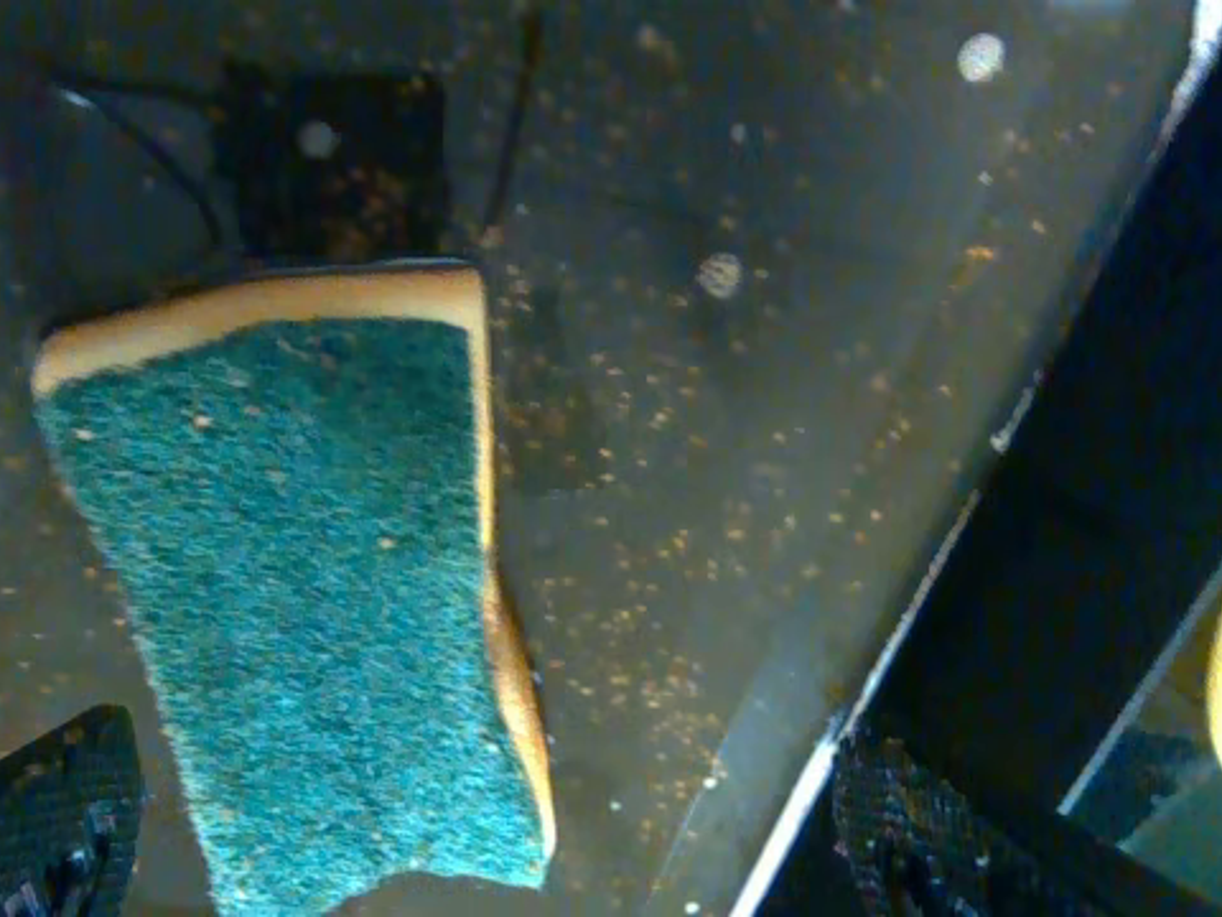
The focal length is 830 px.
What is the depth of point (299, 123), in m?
0.110
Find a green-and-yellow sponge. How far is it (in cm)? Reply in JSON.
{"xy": [306, 561], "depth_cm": 10.1}
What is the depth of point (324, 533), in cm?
10.0
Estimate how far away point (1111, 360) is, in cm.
13.4
